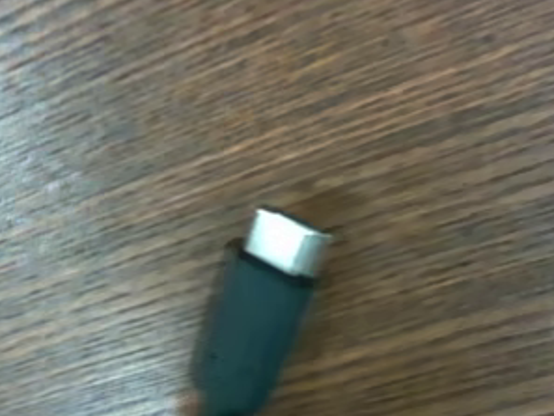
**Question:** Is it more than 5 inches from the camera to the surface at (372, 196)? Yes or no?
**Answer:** No

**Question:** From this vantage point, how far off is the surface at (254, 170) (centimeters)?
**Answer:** About 8.2 centimeters

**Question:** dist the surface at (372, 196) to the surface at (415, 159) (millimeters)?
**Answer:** About 7 millimeters

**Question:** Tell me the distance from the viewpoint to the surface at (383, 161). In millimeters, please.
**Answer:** About 80 millimeters

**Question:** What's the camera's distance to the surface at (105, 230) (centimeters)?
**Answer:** About 8.5 centimeters

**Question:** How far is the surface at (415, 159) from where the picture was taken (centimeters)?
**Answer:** About 8.0 centimeters

